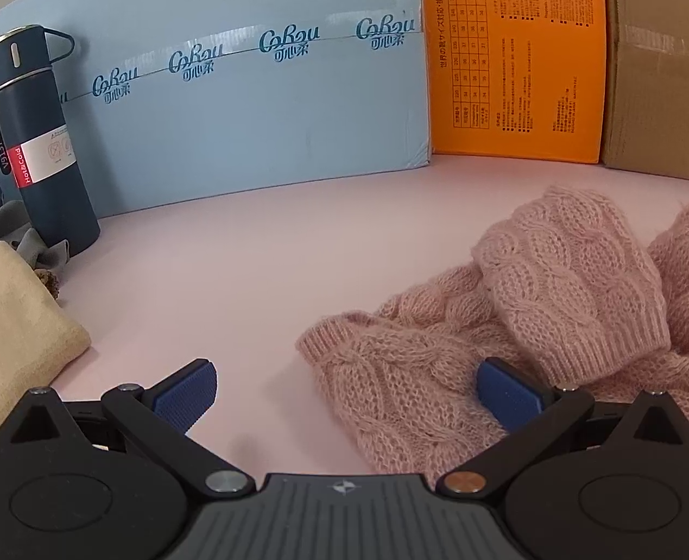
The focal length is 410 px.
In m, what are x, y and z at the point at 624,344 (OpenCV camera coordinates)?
(0.108, 0.026, 0.130)

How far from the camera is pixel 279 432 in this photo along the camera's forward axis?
0.528ft

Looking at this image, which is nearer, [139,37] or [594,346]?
[594,346]

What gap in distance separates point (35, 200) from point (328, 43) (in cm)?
30.2

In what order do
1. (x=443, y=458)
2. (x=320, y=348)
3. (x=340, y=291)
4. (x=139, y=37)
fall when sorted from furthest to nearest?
1. (x=139, y=37)
2. (x=340, y=291)
3. (x=320, y=348)
4. (x=443, y=458)

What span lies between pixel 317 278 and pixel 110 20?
31.4cm

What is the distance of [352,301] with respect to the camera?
0.23 m

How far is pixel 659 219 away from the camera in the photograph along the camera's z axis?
274 millimetres

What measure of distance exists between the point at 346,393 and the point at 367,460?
0.03 m

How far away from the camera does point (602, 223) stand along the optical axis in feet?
0.53

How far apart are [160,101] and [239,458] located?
0.33 metres

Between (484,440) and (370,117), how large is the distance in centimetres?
31.2

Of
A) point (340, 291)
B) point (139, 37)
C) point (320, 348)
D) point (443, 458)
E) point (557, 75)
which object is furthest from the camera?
point (557, 75)

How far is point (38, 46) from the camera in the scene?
23.6 cm

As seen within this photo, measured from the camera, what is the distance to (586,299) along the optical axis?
0.15 meters

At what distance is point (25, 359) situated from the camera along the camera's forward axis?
17.8 centimetres

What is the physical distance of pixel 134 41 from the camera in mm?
293

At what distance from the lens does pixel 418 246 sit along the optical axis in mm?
273

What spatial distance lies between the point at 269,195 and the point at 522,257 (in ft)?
0.89

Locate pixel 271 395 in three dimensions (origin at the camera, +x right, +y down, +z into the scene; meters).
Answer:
(-0.033, 0.053, 0.179)

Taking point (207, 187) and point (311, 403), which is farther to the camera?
point (207, 187)

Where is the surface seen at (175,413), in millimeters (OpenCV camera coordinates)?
(-47, 38, 103)
